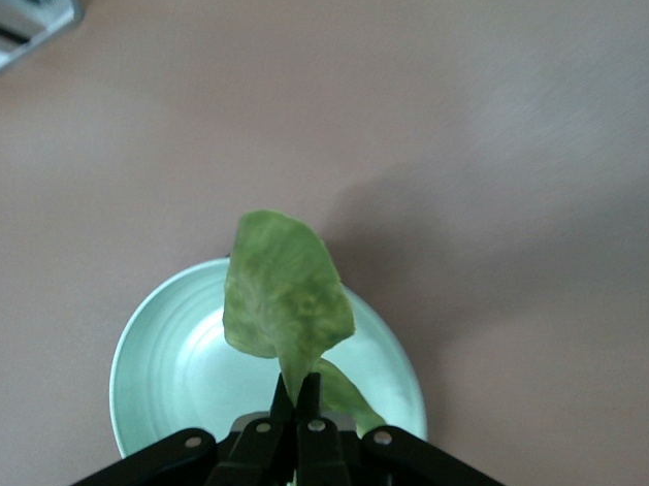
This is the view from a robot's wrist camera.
The mint plate at pixel <170, 369> is how far from the camera?
=> approximately 26.9 cm
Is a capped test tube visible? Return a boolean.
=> false
Report the point-to-point distance between pixel <473, 139> and pixel <474, 453>.
=> approximately 18.7 cm
At which pixel can you see a leaf, and how far away, in centimeters?
=> <285, 298>, 14.8 cm
